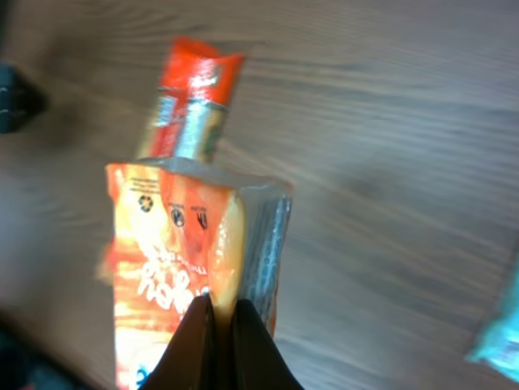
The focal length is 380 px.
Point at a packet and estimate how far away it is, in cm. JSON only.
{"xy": [201, 214], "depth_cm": 9.6}
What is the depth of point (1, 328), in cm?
53.6
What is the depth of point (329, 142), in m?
0.394
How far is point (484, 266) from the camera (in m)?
0.343
